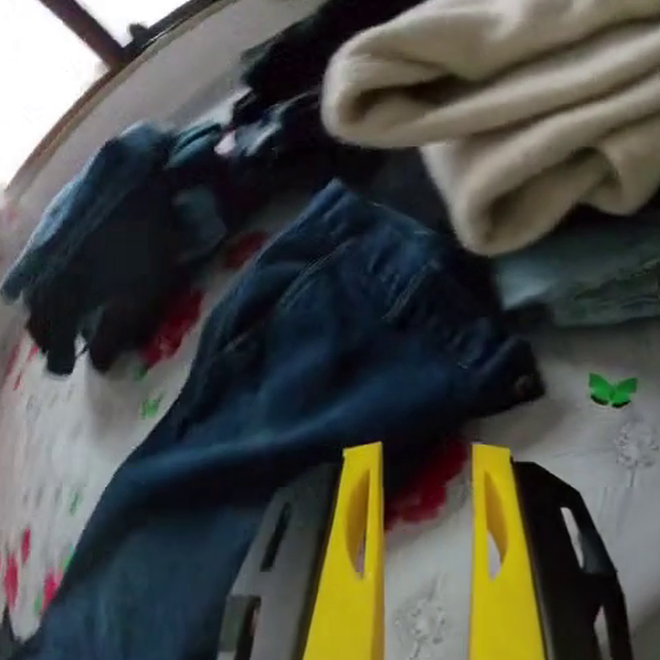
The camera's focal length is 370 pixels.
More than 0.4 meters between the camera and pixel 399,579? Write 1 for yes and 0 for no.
0
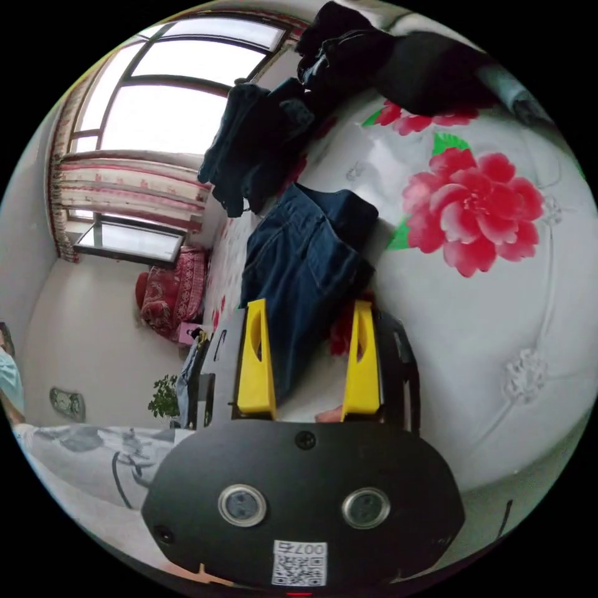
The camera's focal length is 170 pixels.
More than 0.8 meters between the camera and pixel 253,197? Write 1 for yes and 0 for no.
0
